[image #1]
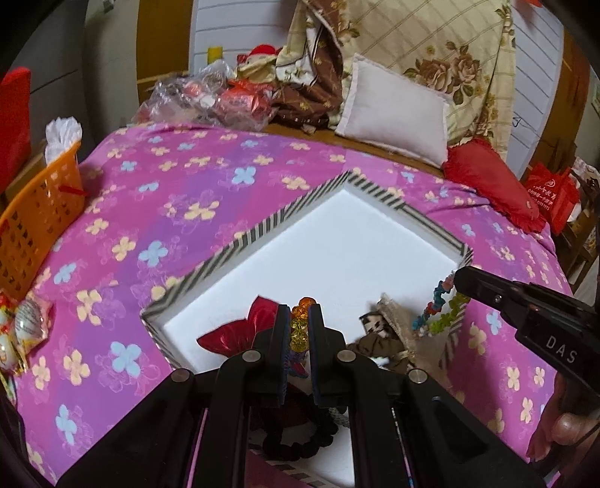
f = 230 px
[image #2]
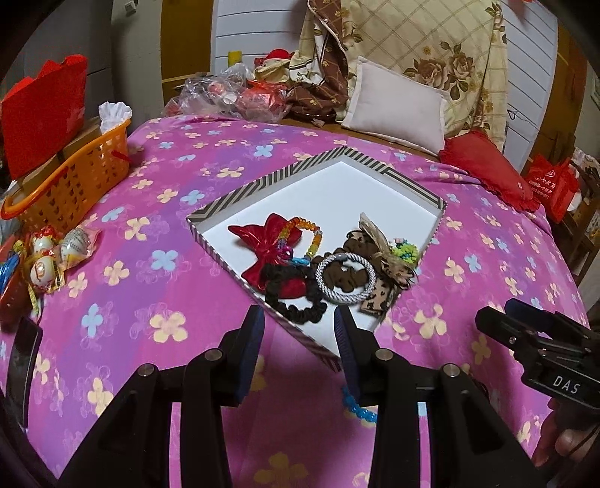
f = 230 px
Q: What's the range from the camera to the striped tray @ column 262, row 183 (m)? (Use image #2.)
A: 0.309
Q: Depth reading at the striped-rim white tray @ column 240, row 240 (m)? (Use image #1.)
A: 0.215
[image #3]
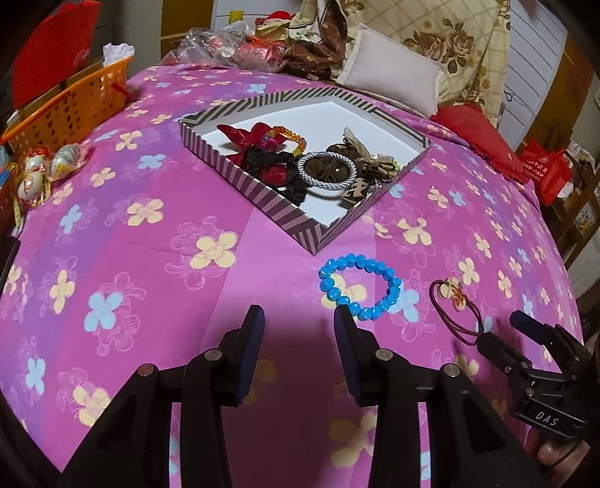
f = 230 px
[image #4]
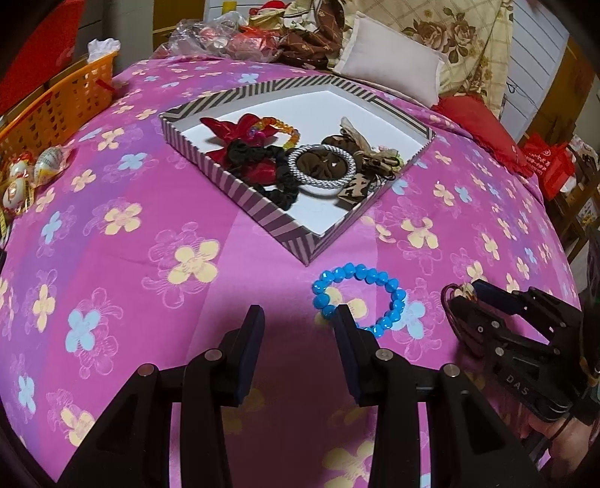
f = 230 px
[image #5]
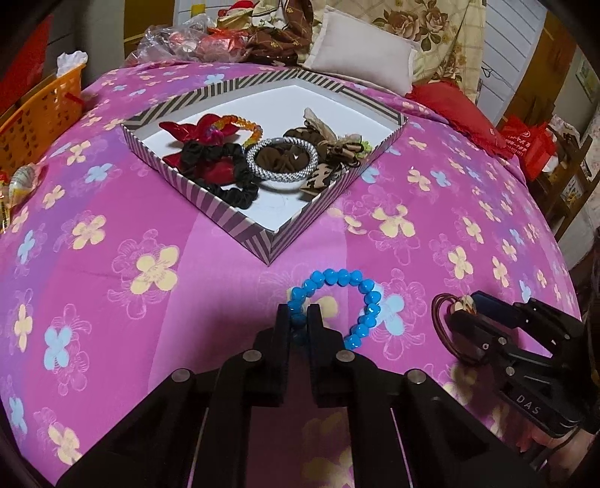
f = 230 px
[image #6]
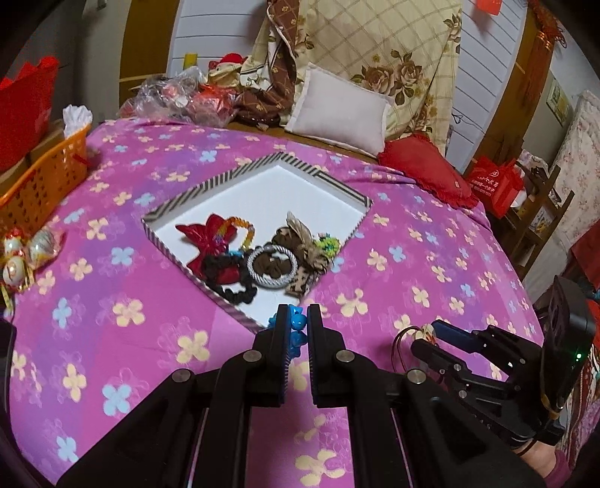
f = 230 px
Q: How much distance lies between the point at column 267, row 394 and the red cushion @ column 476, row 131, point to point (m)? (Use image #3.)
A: 0.878
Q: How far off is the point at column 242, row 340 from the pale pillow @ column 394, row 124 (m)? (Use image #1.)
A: 0.733
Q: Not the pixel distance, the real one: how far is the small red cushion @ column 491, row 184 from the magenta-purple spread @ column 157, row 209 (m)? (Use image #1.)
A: 0.811
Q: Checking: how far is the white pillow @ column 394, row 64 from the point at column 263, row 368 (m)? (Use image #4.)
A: 0.930
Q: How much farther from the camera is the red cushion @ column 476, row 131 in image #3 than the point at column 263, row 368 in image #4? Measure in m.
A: 0.400
